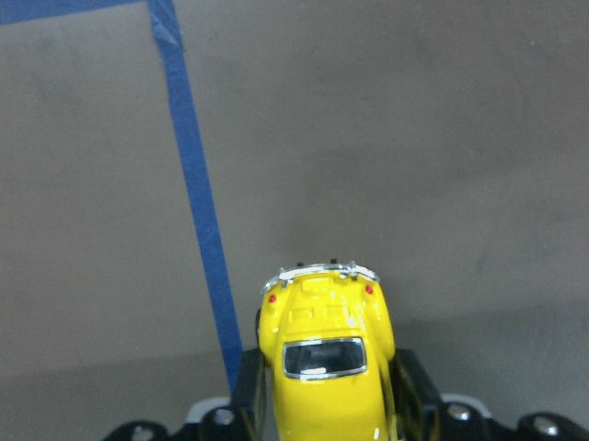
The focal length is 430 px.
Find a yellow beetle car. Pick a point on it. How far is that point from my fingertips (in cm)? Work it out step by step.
Where the fingertips would meet: pixel (328, 377), depth ≈ 16.0 cm
Yellow beetle car: pixel (326, 340), depth ≈ 14.2 cm
Forward = object depth − fingertip depth = 14.2 − 16.0 = -1.8 cm
Right of the fingertips ≈ -0.2 cm
Down from the fingertips ≈ -1.9 cm
Straight-line distance = √(forward² + right² + down²) = √((-1.8)² + (-0.2)² + (-1.9)²) = 2.6 cm
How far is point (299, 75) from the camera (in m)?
0.167
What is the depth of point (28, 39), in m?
0.167
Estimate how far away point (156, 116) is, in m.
0.173
